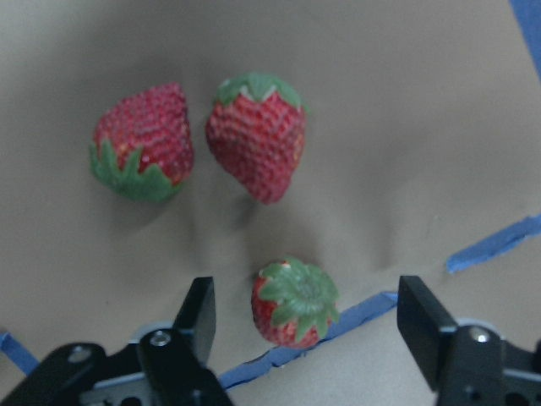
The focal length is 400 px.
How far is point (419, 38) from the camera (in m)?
0.132
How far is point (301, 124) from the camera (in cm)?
12.0
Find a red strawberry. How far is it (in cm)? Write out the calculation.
Location: (293, 295)
Edge pixels: (253, 289), (336, 320)
Span in pixels = √((336 − 253)² + (320 − 289)²) = 89 px
True span ≈ 3.1 cm
Depth = focal length × true span ÷ span in pixels = 400 × 3.1 ÷ 89 = 13.9 cm
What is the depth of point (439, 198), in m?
0.149
